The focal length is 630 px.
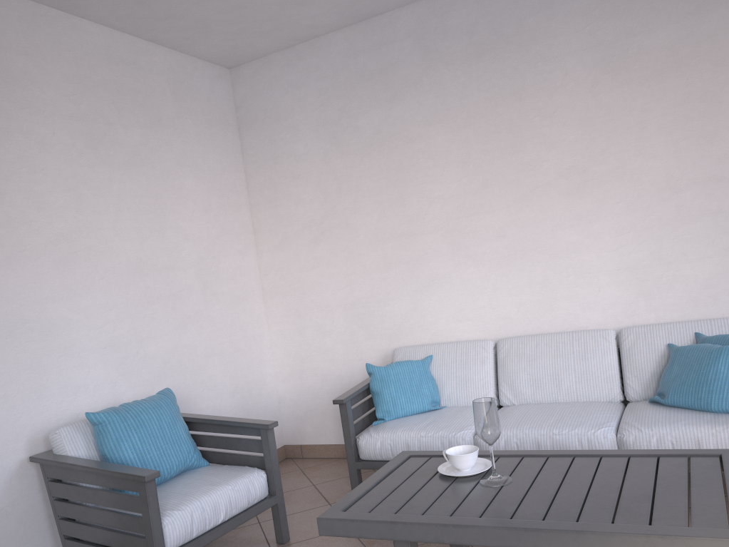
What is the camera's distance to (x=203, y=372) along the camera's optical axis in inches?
158

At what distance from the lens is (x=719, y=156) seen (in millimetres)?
3281

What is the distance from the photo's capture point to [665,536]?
5.25 ft

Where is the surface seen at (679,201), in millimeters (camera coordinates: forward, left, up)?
(3379, -1685, 385)

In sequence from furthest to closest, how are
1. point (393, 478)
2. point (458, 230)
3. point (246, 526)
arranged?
point (458, 230), point (246, 526), point (393, 478)

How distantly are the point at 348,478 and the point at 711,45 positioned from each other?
3.18 metres

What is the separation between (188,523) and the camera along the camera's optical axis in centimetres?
263

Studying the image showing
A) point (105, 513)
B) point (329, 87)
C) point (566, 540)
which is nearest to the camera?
point (566, 540)

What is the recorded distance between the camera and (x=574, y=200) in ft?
11.9

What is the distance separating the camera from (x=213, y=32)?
399 cm

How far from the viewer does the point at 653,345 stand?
10.7 ft

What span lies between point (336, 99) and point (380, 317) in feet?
4.93

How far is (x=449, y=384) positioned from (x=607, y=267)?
44.1 inches

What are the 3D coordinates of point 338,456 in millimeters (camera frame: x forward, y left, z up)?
(4452, 181, -1285)

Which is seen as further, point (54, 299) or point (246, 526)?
point (246, 526)

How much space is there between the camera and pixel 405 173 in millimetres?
4089

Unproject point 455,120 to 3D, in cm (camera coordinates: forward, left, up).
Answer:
(391, -56, 95)

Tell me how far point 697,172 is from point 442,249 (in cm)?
148

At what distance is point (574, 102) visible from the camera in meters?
3.59

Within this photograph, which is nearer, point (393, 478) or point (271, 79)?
point (393, 478)

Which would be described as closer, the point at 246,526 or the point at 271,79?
the point at 246,526

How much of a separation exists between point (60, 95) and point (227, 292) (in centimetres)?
159

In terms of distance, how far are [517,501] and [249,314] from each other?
2.86 metres
